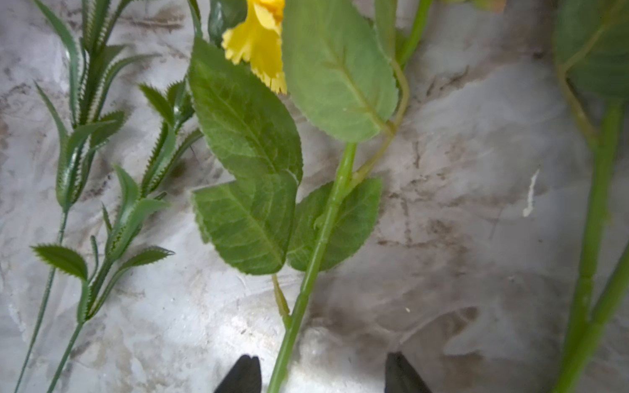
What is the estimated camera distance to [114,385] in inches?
5.77

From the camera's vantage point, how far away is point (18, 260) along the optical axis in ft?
0.55

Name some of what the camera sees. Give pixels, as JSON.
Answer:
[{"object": "pink rose stem", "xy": [305, 279]}]

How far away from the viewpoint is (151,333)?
144 millimetres

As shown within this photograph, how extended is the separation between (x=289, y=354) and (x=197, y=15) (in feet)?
0.52

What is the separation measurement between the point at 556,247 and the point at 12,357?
0.28 meters

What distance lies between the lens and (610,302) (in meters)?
0.09

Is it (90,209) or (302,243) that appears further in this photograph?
(90,209)

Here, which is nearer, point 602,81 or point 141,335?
point 602,81

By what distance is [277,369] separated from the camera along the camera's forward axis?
0.407 ft

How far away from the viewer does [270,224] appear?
9.2 centimetres

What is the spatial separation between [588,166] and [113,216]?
219 millimetres

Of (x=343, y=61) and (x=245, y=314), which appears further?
(x=245, y=314)

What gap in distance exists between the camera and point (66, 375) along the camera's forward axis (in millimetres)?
154

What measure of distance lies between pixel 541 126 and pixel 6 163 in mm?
283

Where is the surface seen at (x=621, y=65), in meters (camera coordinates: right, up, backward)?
(0.103, 0.041, -0.093)

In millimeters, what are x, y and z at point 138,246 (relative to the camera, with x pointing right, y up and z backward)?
(-92, -25, -150)

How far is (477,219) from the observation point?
0.11 m
